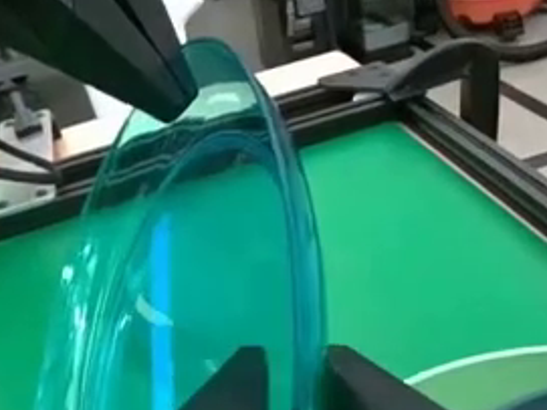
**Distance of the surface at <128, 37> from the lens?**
The surface at <128, 37> sits about 17.2 centimetres away.

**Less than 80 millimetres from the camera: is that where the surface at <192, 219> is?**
no

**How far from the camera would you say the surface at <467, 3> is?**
Close to 282.4 centimetres.

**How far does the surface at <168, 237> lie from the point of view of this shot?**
Depth: 18.3 centimetres.

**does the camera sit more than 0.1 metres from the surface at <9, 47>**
yes

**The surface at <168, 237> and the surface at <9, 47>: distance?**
I get 6.8 centimetres.

